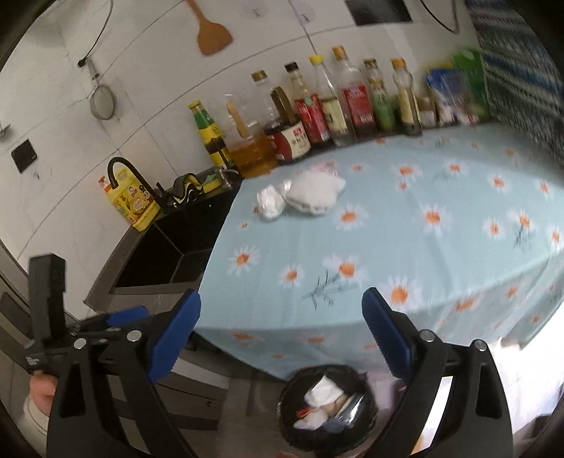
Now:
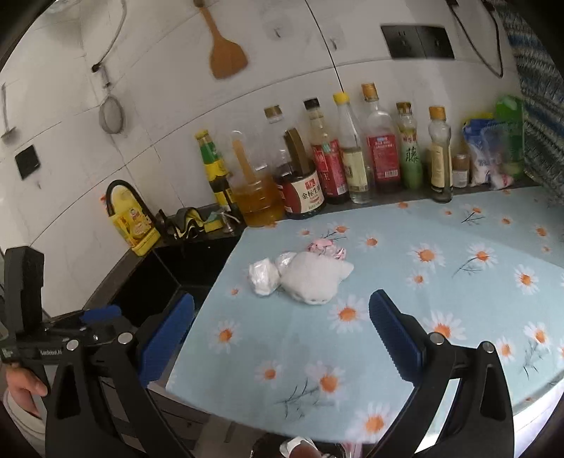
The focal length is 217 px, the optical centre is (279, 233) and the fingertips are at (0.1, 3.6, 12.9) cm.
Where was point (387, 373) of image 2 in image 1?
[395, 251]
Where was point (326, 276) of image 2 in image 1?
[325, 187]
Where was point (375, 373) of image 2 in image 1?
[386, 252]
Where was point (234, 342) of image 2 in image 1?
[252, 262]
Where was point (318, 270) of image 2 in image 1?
[317, 181]
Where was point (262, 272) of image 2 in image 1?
[268, 196]
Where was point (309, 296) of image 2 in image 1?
[314, 204]
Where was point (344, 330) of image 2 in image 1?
[349, 228]
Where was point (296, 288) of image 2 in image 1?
[302, 198]
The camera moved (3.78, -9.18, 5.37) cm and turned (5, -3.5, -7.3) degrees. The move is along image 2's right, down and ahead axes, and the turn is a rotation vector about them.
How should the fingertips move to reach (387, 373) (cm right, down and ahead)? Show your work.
In image 1: (395, 251)
Lens distortion: too large to triangulate
Depth ≈ 18.1 cm
Right of the camera ≈ 12.1 cm
Down from the camera ≈ 15.6 cm
From the fingertips = (right, down, depth) − fingertips = (12.1, 15.6, 18.1) − (0.1, 3.6, 12.9) = (12.0, 12.0, 5.2) cm
Would the fingertips close on that exact spot? no
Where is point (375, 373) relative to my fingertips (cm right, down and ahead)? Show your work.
In image 1: (386, 252)
Lens distortion: too large to triangulate
Depth ≈ 18.9 cm
Right of the camera ≈ 10.8 cm
Down from the camera ≈ 15.7 cm
From the fingertips = (right, down, depth) − fingertips = (10.8, 15.7, 18.9) − (0.1, 3.6, 12.9) = (10.7, 12.1, 6.0) cm
Would the fingertips close on that exact spot? no
